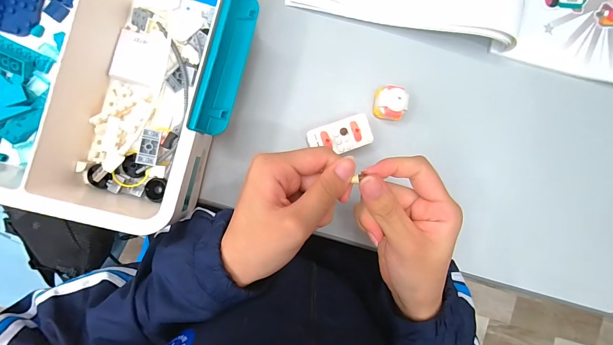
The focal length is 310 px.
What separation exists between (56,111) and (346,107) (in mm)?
252

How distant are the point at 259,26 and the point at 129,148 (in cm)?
17.3

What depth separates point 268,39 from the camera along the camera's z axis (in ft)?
1.067

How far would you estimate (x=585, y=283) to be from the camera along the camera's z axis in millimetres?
374

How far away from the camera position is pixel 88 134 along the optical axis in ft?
0.968

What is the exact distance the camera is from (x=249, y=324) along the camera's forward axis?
22.5 cm

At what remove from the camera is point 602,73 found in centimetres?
35.3

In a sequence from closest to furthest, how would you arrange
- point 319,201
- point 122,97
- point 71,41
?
point 319,201 → point 71,41 → point 122,97

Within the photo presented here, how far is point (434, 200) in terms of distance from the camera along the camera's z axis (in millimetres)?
222

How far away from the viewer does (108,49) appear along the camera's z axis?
0.291 metres

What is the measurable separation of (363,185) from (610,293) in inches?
15.32

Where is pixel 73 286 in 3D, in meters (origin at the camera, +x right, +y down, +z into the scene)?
(-0.211, 0.104, 0.294)

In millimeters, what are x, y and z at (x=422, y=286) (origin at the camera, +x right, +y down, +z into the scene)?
(87, 86, 230)

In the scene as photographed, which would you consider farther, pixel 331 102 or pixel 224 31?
pixel 331 102

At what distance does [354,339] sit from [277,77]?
0.257 meters

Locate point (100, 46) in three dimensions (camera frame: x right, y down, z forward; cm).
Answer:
(-17.6, -10.8, 28.0)

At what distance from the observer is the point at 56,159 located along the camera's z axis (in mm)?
267

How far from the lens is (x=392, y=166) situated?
8.70 inches

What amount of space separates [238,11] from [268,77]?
0.076m

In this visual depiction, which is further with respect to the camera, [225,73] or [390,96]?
[390,96]

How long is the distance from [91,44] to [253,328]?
0.855 ft

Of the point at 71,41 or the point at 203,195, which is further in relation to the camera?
the point at 203,195

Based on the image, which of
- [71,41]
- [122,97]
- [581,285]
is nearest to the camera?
[71,41]
